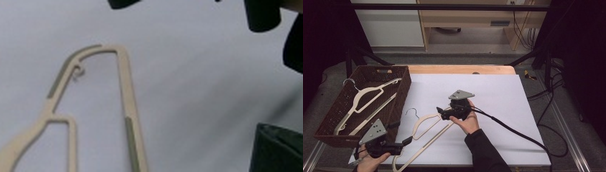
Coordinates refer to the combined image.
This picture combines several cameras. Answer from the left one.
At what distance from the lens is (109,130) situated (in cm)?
30.3

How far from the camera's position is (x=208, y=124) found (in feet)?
1.092

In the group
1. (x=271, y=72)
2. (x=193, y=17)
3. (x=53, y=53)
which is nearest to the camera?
(x=53, y=53)

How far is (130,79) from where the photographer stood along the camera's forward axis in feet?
1.203

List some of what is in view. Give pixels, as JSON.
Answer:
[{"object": "cream hanger", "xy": [63, 169]}]

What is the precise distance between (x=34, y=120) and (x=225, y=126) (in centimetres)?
17.9

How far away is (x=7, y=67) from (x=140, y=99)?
0.150 meters

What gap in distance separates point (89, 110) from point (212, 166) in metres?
0.122

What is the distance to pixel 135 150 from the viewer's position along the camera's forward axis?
0.283m

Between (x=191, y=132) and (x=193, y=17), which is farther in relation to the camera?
(x=193, y=17)

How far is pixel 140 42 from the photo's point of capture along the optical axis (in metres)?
0.436

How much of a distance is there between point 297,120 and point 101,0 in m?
0.314

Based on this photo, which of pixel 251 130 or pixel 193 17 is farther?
pixel 193 17

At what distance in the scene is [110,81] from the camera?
36.3cm

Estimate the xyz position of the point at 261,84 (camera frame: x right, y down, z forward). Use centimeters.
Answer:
(11.8, 0.0, 40.1)

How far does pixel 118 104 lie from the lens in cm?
33.4

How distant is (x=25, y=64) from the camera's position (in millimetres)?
362

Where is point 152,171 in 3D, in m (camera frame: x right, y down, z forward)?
(0.000, 0.069, 0.274)
